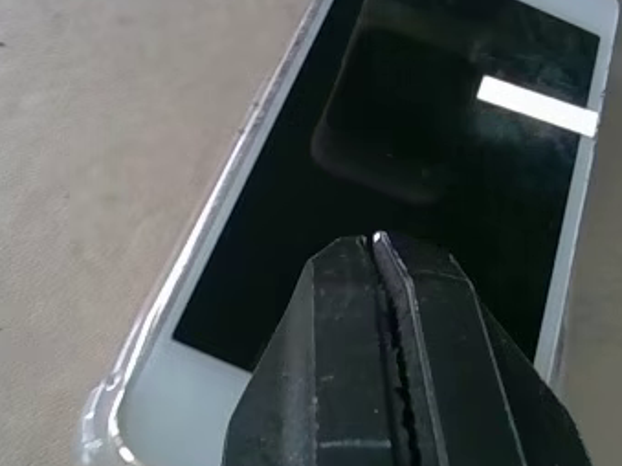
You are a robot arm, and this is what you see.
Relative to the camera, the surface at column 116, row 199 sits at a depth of 116 millimetres.
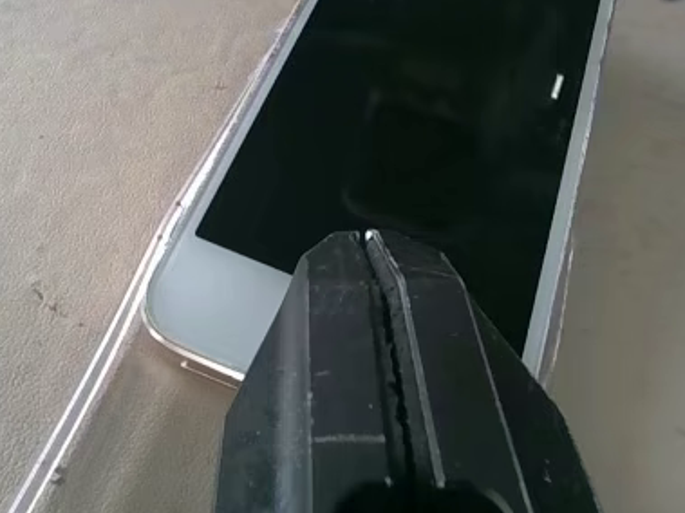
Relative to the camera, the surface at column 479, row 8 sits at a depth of 140 millimetres.
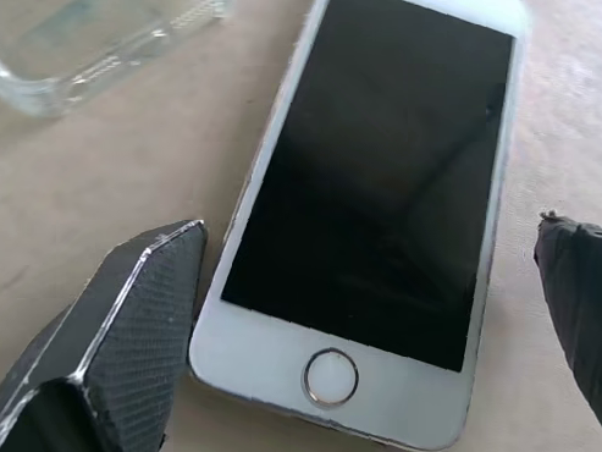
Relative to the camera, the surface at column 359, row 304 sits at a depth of 95 millimetres.
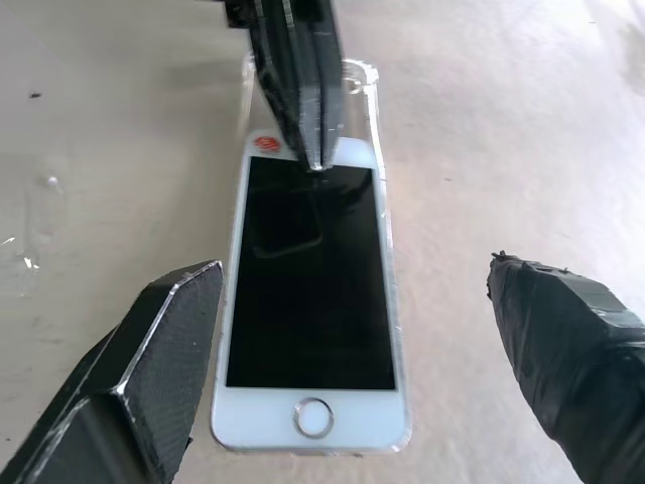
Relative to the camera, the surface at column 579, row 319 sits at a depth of 69 millimetres.
